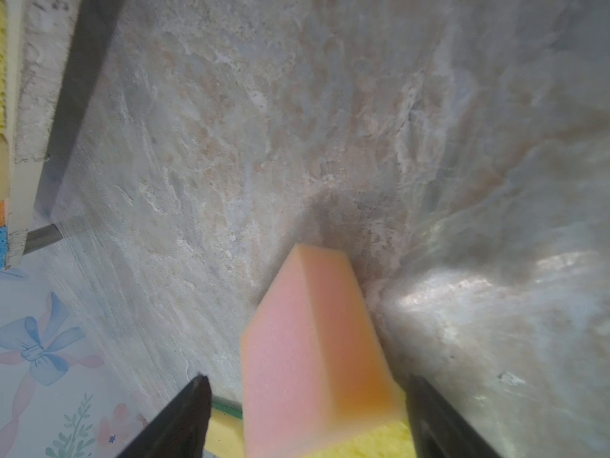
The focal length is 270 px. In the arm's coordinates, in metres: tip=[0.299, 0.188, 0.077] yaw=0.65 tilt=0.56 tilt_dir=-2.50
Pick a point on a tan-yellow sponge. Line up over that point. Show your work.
Tan-yellow sponge: pixel (380, 454)
Going straight down, the gripper lands at: (310, 383)
Gap right in the picture ≈ 0.024 m
Gap up in the picture ≈ -0.064 m
Picture right, in the arm's axes = (cos(yaw), sin(yaw)) = (cos(0.65), sin(0.65)) = (0.796, 0.605)
Picture up, in the arm's axes = (-sin(yaw), cos(yaw)) = (-0.605, 0.796)
Move = gap right × picture right + gap up × picture up = 0.024 × (0.796, 0.605) + (-0.064) × (-0.605, 0.796) = (0.058, -0.036) m
Target = tip + move = (0.299, 0.188) + (0.058, -0.036) = (0.357, 0.152) m
Distance to move = √(0.058² + (-0.036)²) = 0.068 m
Already lined up (within 0.02 m)? 0.068 ≥ 0.02, so no
